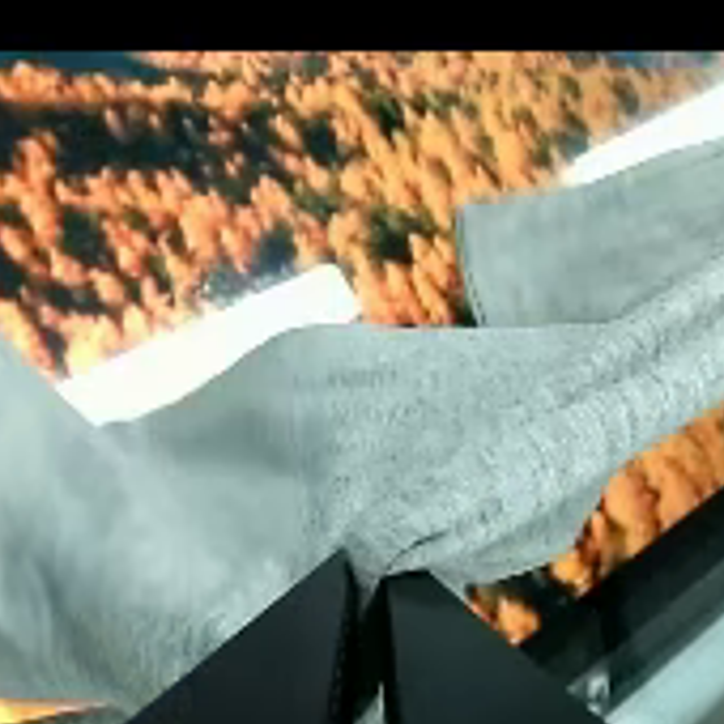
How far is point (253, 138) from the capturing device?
0.641 m

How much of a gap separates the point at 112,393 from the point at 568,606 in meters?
0.317

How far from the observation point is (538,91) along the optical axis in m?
0.738

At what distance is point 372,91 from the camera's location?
68.3 cm

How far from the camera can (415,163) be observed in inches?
26.81

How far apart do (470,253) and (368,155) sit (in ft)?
0.300

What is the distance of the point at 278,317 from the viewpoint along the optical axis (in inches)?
24.08

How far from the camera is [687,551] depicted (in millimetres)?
701

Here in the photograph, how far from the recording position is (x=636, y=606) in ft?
2.209

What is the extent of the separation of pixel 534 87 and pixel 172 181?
11.02 inches

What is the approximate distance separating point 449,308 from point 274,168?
14.0cm

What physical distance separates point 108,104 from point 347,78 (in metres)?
0.158

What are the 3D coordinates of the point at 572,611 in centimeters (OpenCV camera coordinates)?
(13.6, 16.1, 65.3)

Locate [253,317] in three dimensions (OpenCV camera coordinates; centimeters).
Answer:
(-6.4, -2.6, 60.6)

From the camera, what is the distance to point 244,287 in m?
0.610

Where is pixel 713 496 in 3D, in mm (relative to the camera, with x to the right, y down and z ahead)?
(250, 95, 723)

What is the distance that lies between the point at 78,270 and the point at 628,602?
1.338ft

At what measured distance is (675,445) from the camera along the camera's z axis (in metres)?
0.717
